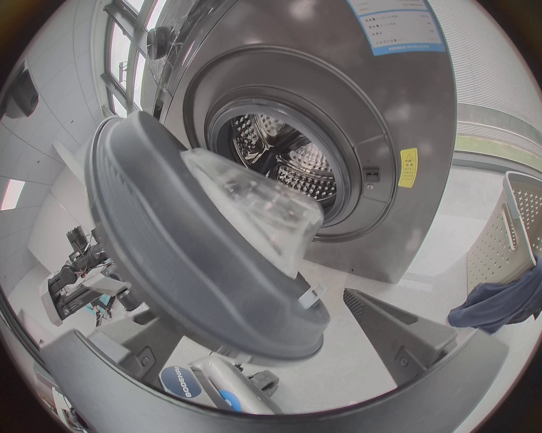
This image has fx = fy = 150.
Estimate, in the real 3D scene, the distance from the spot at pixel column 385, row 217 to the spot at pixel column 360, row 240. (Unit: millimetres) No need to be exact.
99 mm

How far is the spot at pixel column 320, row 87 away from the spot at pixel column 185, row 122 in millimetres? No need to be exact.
275 mm

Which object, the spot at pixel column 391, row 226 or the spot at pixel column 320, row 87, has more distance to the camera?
the spot at pixel column 391, row 226

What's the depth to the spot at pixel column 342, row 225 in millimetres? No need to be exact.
276 mm

